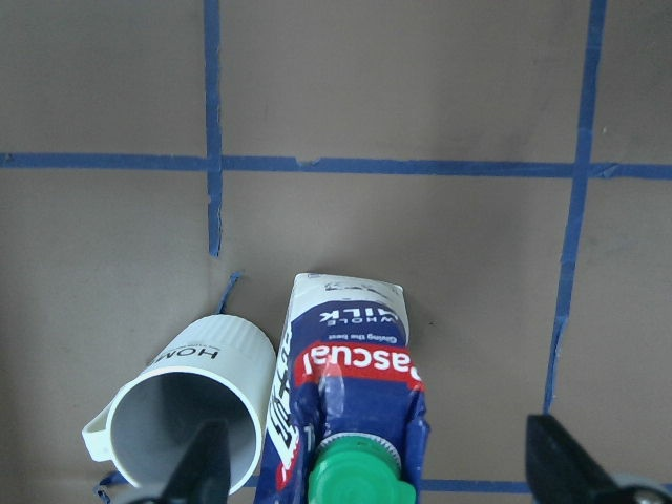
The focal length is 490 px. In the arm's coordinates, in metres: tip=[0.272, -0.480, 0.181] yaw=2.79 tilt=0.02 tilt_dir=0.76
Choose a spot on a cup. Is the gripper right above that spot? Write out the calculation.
Cup: pixel (213, 373)
Going straight down, the gripper lands at: (372, 417)
Offset right in the picture: about -0.078 m
Offset up in the picture: about -0.016 m, after correcting for the viewing angle (in raw pixels, the point is above the landing spot)
Picture right, in the arm's axes = (cos(yaw), sin(yaw)) = (cos(2.79), sin(2.79)) = (-0.939, 0.344)
Picture up, in the arm's axes = (-sin(yaw), cos(yaw)) = (-0.344, -0.939)
Move = offset right * picture right + offset up * picture up = -0.078 * (-0.939, 0.344) + (-0.016) * (-0.344, -0.939) = (0.079, -0.012) m
New position = tip + move = (0.272, -0.480) + (0.079, -0.012) = (0.351, -0.492) m
Length of the move = sqrt(0.079^2 + (-0.012)^2) = 0.080 m
Lined up (within 0.02 m)? 0.080 >= 0.02, so no
